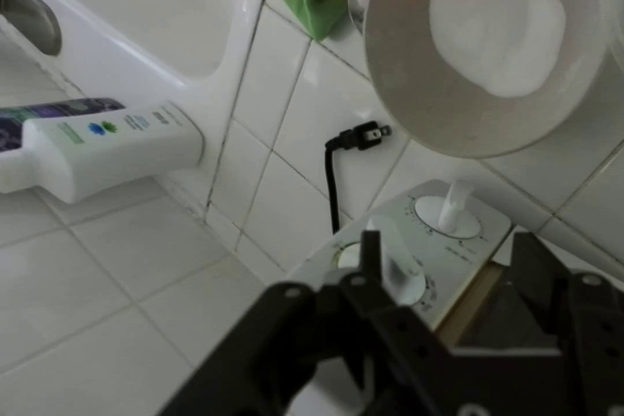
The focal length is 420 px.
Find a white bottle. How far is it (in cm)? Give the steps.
Location: (91, 152)
Opposite edges: (94, 113), (104, 188)
Size in the image = √((104 - 94)² + (188 - 113)²) = 76 px
Actual size ≈ 6.9 cm
Depth = focal length × actual size / size in the image = 420 × 6.9 / 76 = 38.1 cm
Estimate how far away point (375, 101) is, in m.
0.32
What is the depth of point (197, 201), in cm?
48.1
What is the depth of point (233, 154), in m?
0.43
